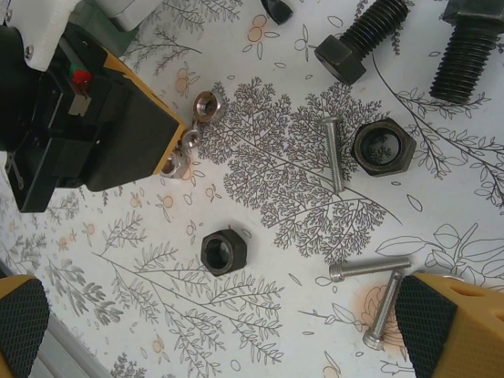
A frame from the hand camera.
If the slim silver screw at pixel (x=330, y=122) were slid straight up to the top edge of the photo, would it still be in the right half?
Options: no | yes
yes
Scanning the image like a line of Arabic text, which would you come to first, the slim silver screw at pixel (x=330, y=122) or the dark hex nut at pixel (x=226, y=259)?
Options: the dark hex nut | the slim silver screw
the slim silver screw
